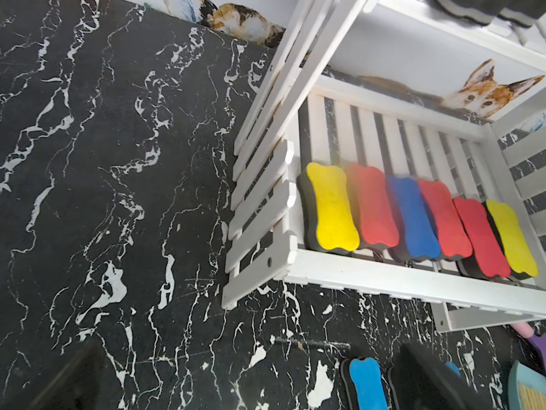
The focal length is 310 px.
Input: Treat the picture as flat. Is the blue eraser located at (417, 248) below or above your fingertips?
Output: Above.
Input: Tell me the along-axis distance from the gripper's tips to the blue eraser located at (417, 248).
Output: About 5.6 inches.
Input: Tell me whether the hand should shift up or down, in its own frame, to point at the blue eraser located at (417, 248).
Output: Down.
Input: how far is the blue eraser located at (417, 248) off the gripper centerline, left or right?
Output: 5.3 inches to the right.
